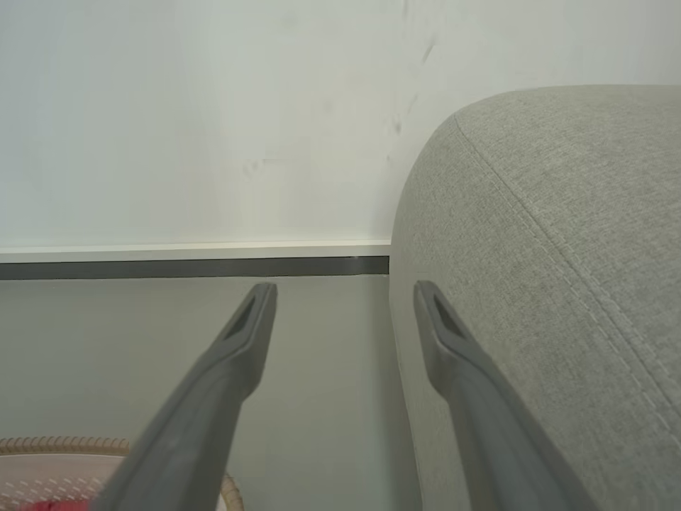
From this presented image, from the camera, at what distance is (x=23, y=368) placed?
0.46m

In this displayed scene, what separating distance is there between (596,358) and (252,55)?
440 mm

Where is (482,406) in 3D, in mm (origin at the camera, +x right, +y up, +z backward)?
(28, -30, -65)

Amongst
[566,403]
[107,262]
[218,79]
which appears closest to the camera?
[566,403]

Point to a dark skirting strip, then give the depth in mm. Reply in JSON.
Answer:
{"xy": [142, 268], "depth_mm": 595}

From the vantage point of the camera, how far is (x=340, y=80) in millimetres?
424

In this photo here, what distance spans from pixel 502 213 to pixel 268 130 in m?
0.36

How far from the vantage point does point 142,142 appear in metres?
0.47

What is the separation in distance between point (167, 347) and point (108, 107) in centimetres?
32.1

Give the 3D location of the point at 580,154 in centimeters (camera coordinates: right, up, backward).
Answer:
(12.5, 5.3, -17.6)

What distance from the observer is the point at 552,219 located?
0.15 metres

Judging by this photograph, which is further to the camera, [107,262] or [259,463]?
[107,262]

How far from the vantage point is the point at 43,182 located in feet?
1.65

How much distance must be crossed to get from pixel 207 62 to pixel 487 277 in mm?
406

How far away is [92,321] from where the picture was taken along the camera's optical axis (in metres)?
0.53

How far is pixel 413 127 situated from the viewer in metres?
0.45

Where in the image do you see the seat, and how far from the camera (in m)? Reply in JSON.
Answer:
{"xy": [611, 248], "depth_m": 0.129}

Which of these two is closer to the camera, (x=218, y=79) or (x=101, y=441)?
(x=101, y=441)

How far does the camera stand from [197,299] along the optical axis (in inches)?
22.09
